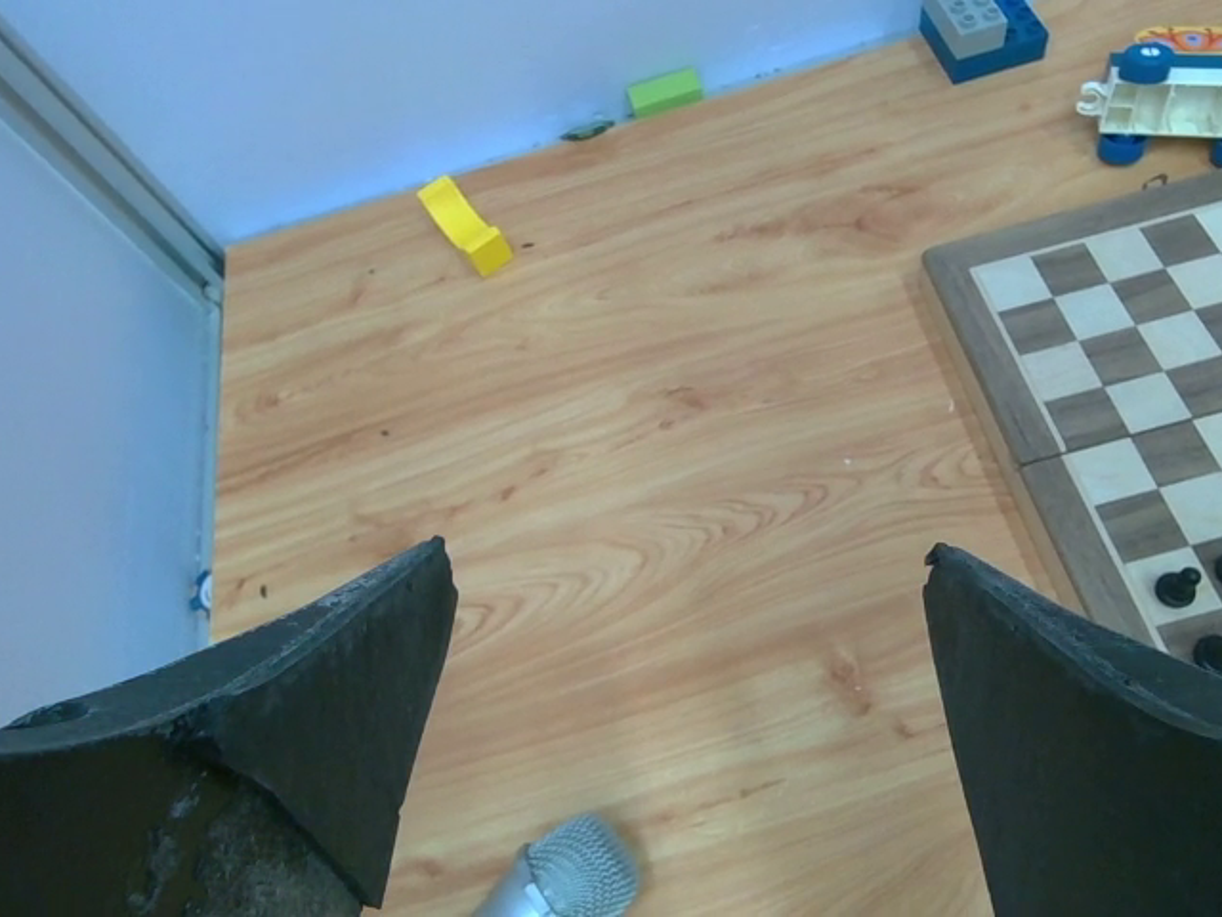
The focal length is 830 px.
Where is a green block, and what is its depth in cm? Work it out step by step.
Position in the image: (673, 90)
Edge pixels: (630, 104), (699, 81)
Size in pixels = √((699 − 630)² + (104 − 81)²) = 73 px
True size ≈ 5.2 cm
Depth = focal length × true size ÷ size in pixels = 830 × 5.2 ÷ 73 = 59.1 cm
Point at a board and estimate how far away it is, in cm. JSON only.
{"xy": [1219, 329], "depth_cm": 41.2}
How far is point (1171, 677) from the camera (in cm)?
8.9
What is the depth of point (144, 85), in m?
0.51
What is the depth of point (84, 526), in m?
0.43
